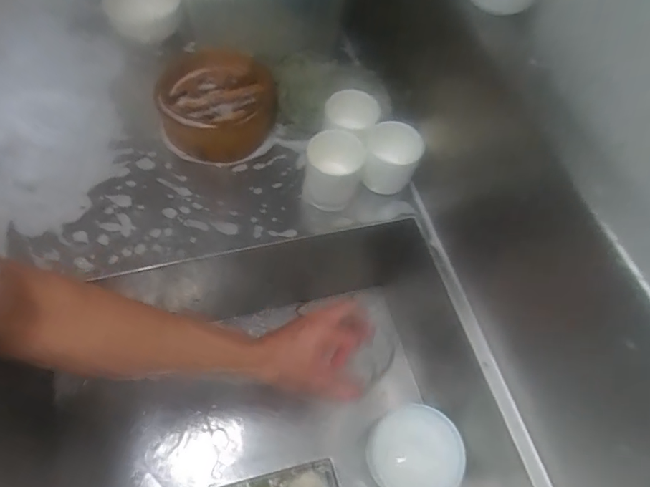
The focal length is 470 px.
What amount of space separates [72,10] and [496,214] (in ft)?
2.345

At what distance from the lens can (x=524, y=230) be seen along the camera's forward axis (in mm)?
587

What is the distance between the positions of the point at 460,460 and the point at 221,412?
0.307 meters

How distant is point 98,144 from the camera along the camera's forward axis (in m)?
0.605

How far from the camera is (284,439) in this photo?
2.030 ft

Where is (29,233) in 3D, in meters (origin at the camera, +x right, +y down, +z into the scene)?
(-0.341, -0.011, 0.520)

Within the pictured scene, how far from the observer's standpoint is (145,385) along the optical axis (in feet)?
2.050

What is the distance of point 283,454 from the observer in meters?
0.613

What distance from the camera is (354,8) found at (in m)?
0.647

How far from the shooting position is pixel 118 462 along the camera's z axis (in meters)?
0.586

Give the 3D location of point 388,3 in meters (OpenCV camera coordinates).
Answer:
(0.079, -0.302, 0.596)

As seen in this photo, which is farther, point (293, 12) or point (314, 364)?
point (293, 12)

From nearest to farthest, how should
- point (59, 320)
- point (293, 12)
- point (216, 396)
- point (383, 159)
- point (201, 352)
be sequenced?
point (59, 320), point (201, 352), point (383, 159), point (216, 396), point (293, 12)

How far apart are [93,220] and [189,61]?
28.0 cm

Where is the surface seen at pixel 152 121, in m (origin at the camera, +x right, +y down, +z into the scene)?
(-0.241, -0.170, 0.639)

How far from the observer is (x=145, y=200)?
557 mm

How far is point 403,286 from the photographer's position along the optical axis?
2.260 ft

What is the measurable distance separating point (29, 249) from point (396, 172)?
433 millimetres

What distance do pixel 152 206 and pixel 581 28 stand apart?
0.495 meters

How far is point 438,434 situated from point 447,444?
1.4cm

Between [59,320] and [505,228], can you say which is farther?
[505,228]

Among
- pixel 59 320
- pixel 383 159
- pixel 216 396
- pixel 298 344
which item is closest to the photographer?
pixel 59 320

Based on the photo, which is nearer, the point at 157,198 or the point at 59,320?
the point at 59,320
